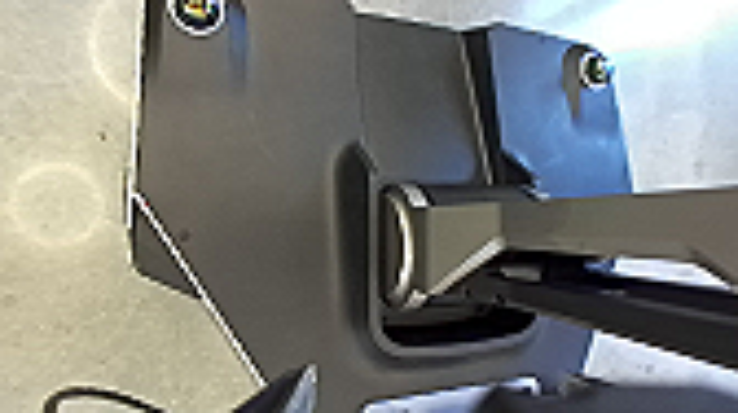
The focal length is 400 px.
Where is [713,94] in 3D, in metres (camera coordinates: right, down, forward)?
(1.001, -0.326, 1.155)

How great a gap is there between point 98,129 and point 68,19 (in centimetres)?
17.6

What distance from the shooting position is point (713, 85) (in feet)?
3.79

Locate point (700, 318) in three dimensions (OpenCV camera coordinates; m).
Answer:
(0.156, 0.053, 0.187)

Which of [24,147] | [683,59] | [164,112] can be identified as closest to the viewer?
[164,112]

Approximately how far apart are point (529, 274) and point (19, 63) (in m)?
0.78

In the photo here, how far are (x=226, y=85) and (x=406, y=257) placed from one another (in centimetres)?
25.1

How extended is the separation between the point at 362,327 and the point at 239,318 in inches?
4.64

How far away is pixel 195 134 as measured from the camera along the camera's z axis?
1.280 feet

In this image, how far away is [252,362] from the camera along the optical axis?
368 mm

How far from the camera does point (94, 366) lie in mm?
630

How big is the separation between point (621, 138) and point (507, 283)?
1.402ft

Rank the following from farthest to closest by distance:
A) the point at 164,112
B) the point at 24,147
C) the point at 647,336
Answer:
the point at 24,147, the point at 164,112, the point at 647,336

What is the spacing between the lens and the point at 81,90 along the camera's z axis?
0.64m

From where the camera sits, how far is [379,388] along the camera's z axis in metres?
0.40

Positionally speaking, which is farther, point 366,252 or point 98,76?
point 98,76

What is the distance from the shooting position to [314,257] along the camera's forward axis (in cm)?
40.2

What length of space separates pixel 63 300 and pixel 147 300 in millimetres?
117

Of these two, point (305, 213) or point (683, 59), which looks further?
point (683, 59)

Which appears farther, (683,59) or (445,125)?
(683,59)

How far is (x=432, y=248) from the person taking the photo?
1.112 ft

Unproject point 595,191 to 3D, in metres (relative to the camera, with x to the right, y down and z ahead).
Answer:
(0.317, -0.022, 0.558)

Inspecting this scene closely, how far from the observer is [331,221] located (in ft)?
1.35
